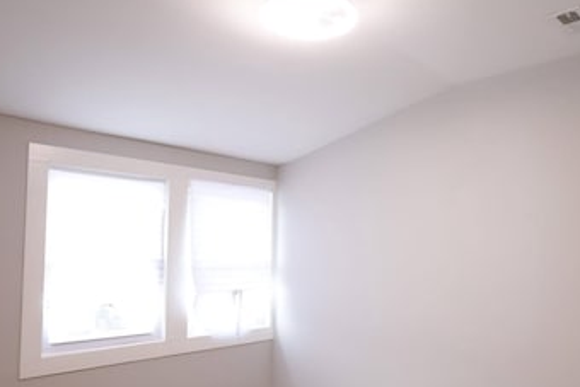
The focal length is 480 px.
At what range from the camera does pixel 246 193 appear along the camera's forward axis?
4451 mm

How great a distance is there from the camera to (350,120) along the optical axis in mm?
3783

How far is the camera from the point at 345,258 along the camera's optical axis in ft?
12.9

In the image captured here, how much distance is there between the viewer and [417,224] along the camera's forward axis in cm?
344

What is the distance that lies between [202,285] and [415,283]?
5.78ft

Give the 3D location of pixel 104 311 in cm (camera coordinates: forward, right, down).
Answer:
(363, -131, 87)

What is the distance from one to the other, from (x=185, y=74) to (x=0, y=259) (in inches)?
62.8

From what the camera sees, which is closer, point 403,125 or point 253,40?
point 253,40

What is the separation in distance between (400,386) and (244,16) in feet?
8.77

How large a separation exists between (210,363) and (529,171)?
2.90 metres

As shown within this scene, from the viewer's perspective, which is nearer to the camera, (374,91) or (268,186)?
(374,91)

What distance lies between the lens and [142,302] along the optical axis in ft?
12.4

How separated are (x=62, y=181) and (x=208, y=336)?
5.27ft

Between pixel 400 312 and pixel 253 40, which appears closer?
pixel 253 40

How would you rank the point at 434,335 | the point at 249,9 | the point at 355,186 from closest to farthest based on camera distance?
1. the point at 249,9
2. the point at 434,335
3. the point at 355,186

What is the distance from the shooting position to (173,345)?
3.80 meters

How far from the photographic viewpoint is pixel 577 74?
8.94ft

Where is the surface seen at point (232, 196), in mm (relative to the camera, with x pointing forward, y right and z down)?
(4353, -472, 48)

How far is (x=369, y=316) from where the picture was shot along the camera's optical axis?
12.1 ft

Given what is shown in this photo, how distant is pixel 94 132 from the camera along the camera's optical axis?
3633mm

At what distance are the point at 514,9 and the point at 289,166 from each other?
2574 millimetres

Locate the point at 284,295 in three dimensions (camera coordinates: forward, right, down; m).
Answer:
(4.45, -0.03, 0.96)

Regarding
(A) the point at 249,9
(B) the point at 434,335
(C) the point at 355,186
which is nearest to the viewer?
(A) the point at 249,9
